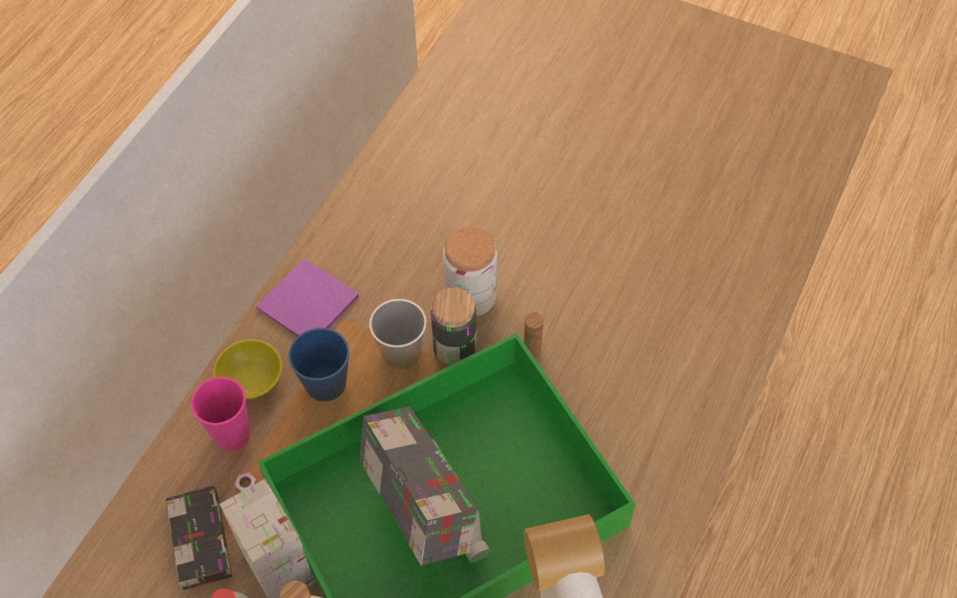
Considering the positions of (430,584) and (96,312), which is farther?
(96,312)

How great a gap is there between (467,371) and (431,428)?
9.5 cm

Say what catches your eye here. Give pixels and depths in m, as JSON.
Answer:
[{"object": "jar", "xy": [472, 265], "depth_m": 1.659}]

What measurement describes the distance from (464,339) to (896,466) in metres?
1.183

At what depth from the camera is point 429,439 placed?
150.2 centimetres

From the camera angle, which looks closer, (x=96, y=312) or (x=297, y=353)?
(x=297, y=353)

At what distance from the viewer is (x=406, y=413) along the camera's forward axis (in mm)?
1541

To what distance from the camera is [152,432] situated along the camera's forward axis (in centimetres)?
213.6

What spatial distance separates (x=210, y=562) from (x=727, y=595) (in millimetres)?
1121

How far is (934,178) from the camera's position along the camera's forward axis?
2.810 m

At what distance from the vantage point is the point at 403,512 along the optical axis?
1.446 metres

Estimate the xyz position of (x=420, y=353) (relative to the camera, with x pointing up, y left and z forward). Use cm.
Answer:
(-8.0, 8.5, 172.9)

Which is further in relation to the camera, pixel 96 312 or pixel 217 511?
pixel 96 312

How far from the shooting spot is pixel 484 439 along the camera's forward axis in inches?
65.11

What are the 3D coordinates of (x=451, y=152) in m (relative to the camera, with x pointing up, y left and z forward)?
(0.241, 0.045, 1.944)

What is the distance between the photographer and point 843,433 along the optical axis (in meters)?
2.443

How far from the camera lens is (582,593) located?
112.0 cm

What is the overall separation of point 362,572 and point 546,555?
49.7 centimetres
